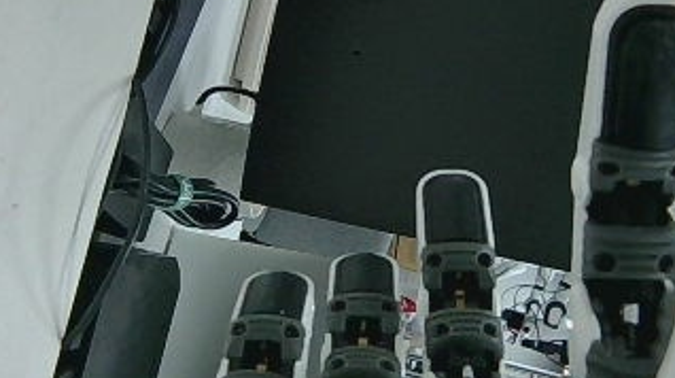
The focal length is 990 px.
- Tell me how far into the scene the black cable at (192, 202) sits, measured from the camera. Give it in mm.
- 724 mm.
